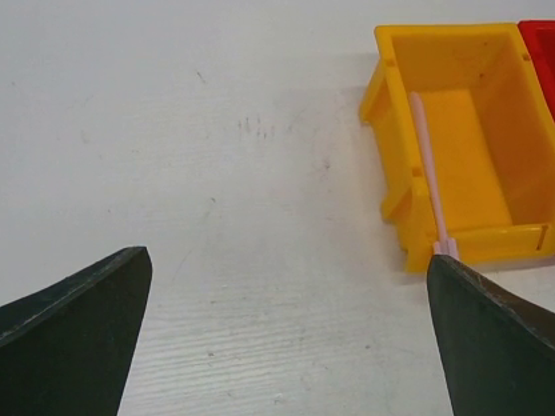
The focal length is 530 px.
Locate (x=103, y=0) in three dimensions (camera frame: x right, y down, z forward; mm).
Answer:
(-154, -184, 470)

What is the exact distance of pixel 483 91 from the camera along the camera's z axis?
0.439 metres

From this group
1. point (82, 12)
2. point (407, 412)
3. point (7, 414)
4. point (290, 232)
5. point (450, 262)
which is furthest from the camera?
point (82, 12)

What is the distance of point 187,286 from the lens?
379 mm

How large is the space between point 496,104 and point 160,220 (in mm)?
286

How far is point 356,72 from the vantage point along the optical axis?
0.465 m

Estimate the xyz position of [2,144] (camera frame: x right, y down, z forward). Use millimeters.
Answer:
(-210, -48, 409)

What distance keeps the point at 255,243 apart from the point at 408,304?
0.123 meters

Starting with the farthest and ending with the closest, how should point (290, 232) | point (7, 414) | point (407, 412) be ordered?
point (290, 232) → point (407, 412) → point (7, 414)

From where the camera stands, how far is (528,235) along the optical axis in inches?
14.65

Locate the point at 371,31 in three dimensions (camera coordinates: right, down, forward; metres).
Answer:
(0.088, -0.165, 0.485)

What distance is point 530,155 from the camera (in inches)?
15.22

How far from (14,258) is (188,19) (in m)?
0.248

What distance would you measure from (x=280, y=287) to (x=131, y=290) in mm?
252

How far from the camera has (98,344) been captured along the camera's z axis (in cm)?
11.8

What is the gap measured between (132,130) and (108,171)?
4.0 centimetres

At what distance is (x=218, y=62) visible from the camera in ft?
1.494

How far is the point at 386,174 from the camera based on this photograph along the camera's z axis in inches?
16.63

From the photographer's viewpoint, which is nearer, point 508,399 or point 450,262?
point 508,399

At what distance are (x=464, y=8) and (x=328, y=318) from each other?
34.0 cm

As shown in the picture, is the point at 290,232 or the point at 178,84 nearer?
the point at 290,232

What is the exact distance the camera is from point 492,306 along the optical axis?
0.323ft

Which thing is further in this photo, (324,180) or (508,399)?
(324,180)
